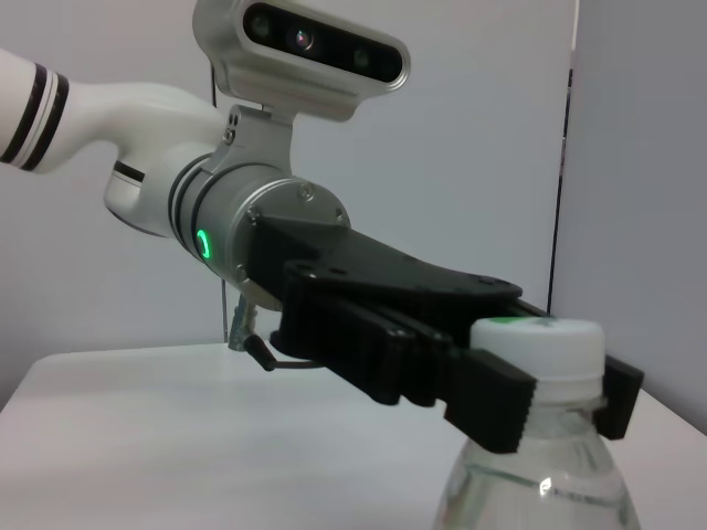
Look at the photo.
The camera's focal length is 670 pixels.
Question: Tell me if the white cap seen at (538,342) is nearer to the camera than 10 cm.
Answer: nope

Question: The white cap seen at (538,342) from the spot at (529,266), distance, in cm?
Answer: 70.4 cm

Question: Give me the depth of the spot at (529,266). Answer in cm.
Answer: 84.1 cm

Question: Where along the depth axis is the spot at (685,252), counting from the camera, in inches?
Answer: 24.6 in

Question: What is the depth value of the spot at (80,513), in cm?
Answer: 45.2 cm

